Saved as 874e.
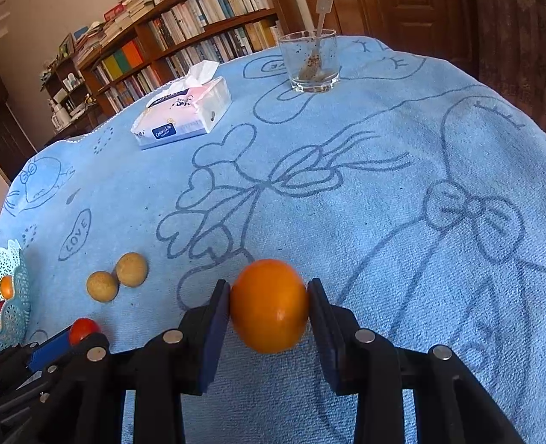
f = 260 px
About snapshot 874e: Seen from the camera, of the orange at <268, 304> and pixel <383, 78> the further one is pixel <383, 78>.
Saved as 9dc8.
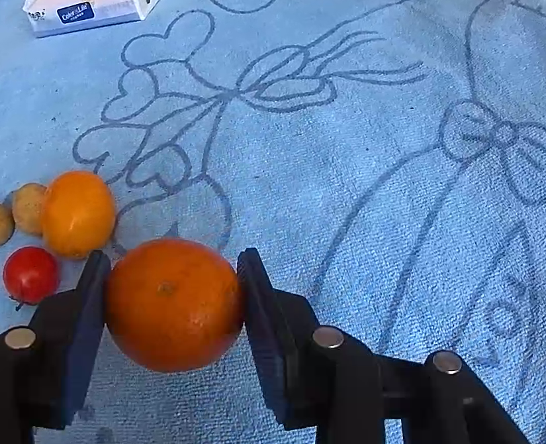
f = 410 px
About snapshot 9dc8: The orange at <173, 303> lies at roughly 10 cm from the camera.
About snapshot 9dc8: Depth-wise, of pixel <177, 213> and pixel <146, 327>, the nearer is pixel <146, 327>.
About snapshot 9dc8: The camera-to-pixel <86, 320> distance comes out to 9 cm.
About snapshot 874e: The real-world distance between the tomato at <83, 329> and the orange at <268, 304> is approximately 14 cm.
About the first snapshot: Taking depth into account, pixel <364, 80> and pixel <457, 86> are 12 cm apart.
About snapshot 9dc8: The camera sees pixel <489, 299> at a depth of 15 cm.
